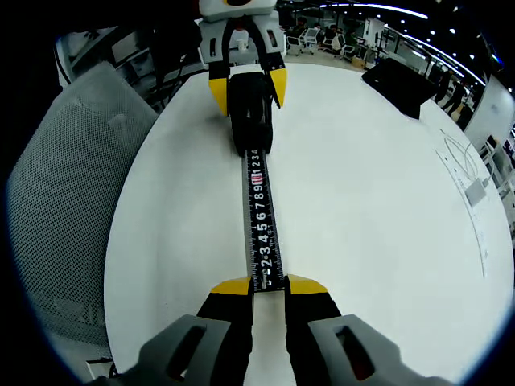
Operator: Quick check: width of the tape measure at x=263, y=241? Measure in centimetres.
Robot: 2.3 cm.
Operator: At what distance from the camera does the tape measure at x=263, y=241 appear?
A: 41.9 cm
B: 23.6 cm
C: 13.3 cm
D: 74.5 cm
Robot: C
